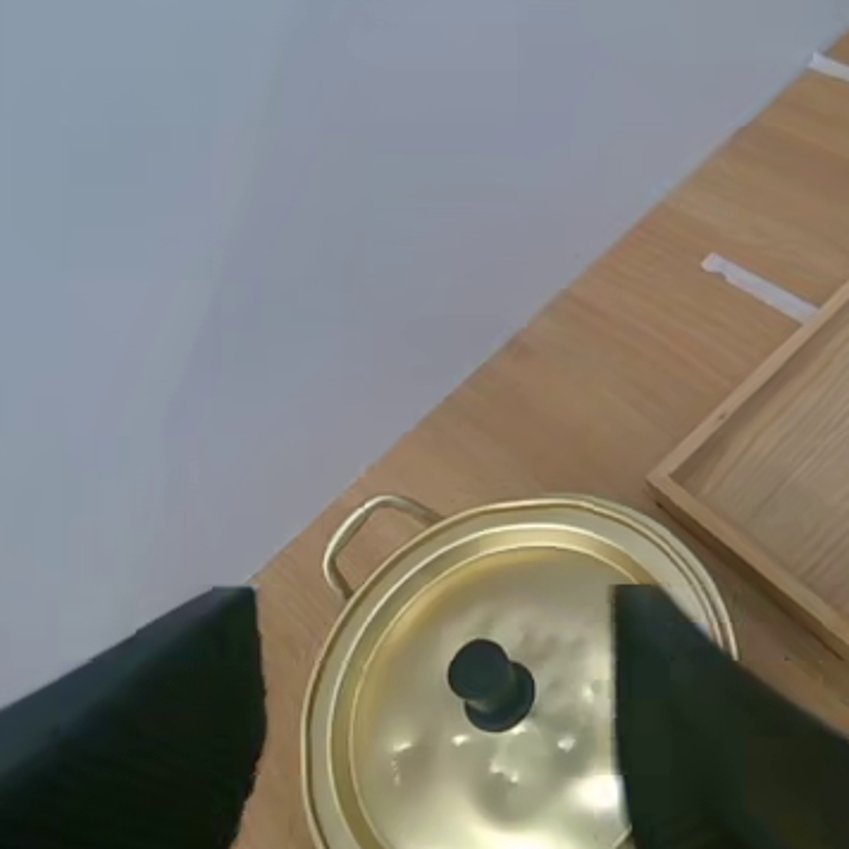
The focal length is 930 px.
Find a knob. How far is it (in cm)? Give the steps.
Location: (490, 680)
Edges: (457, 654), (523, 719)
Apparent span = √((523 - 457)² + (719 - 654)²) = 93 px
Actual span ≈ 3.4 cm
Depth = focal length × actual span / apparent span = 930 × 3.4 / 93 = 34.0 cm
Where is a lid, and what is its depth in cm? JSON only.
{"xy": [523, 795], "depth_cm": 32.3}
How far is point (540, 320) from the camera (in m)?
0.551
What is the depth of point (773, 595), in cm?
39.8
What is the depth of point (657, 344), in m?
0.512
